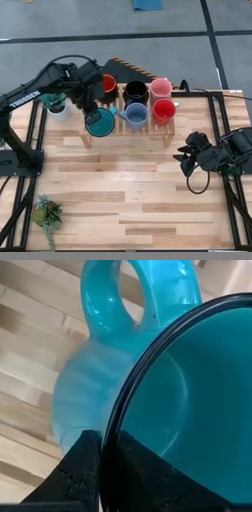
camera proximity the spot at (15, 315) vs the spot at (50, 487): the spot at (50, 487)
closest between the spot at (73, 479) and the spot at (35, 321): the spot at (73, 479)
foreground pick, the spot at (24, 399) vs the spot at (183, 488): the spot at (183, 488)
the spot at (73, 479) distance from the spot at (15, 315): 207 mm
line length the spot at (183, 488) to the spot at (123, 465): 21 mm
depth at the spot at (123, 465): 83 mm
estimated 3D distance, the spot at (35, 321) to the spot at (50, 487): 204 mm
